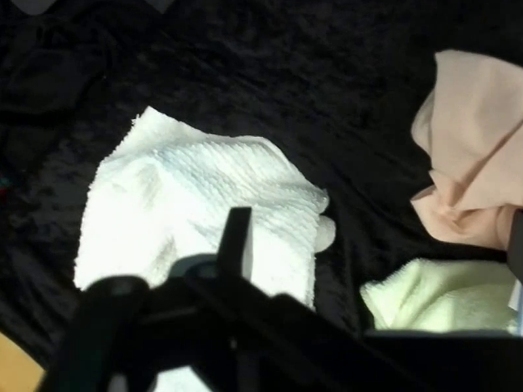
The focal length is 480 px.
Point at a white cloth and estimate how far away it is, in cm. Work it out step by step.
Pixel: (146, 196)
Opposite edges: (89, 196), (320, 213)
Size in pixels = sqrt((320 - 89)**2 + (213 - 196)**2) = 232 px
Actual size ~ 15.7 cm
Depth = focal length * actual size / size in pixels = 480 * 15.7 / 232 = 32.5 cm
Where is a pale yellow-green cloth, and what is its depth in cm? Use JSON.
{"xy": [441, 296], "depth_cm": 31.5}
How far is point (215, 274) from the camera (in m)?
0.115
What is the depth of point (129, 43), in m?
1.234
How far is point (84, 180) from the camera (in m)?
0.360
